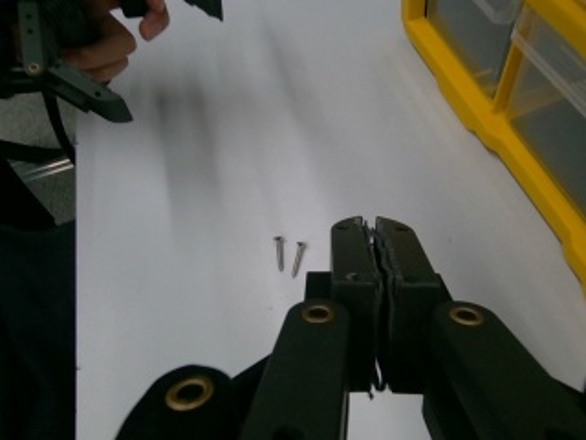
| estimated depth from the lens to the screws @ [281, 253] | 0.282 m |
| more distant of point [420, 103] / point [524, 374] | Point [420, 103] |
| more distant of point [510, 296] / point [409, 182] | Point [409, 182] |
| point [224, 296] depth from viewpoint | 0.279 m |
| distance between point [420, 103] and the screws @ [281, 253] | 0.169 m |
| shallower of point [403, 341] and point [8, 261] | Point [403, 341] |
